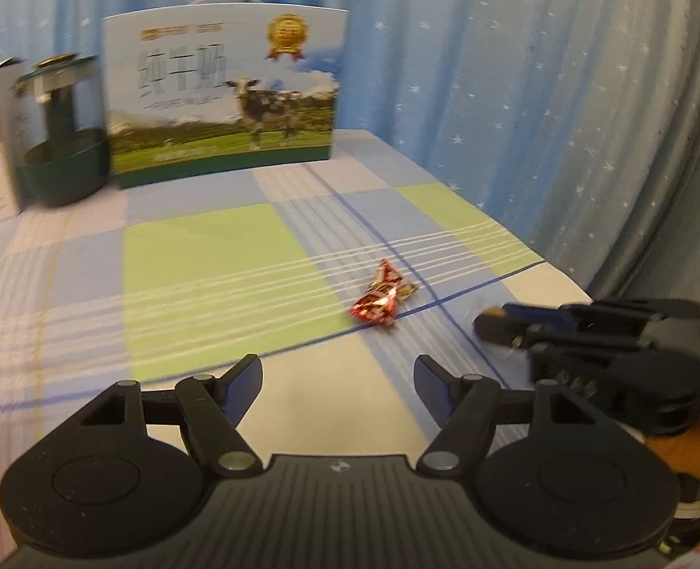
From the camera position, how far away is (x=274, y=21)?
291 mm

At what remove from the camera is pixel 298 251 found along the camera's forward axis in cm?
28.3

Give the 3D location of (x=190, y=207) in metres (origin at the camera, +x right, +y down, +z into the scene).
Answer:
(-0.155, -0.075, 0.310)

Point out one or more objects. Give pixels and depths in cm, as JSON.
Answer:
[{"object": "red foil-wrapped snack", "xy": [382, 296], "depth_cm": 23.8}, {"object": "dark green canister", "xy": [61, 135], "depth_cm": 26.2}, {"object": "blue starred curtain", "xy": [535, 97], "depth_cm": 64.1}]

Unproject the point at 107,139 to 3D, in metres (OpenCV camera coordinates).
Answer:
(-0.269, -0.160, 0.294)

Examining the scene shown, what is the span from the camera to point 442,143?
670mm

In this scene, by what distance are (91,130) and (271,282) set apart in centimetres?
29.2

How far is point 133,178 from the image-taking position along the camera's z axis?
322 mm

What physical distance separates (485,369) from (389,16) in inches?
23.18

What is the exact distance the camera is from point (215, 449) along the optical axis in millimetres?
63

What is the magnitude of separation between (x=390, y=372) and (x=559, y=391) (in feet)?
0.438

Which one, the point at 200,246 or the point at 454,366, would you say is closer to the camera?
the point at 454,366

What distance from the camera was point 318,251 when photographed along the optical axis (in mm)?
287

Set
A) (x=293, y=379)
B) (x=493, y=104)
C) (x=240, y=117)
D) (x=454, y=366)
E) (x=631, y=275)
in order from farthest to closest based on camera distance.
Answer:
(x=631, y=275) → (x=493, y=104) → (x=240, y=117) → (x=454, y=366) → (x=293, y=379)

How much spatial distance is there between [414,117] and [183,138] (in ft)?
1.471

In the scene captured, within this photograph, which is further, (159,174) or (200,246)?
(159,174)

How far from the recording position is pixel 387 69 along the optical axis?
0.547 meters

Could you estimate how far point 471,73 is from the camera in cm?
56.4
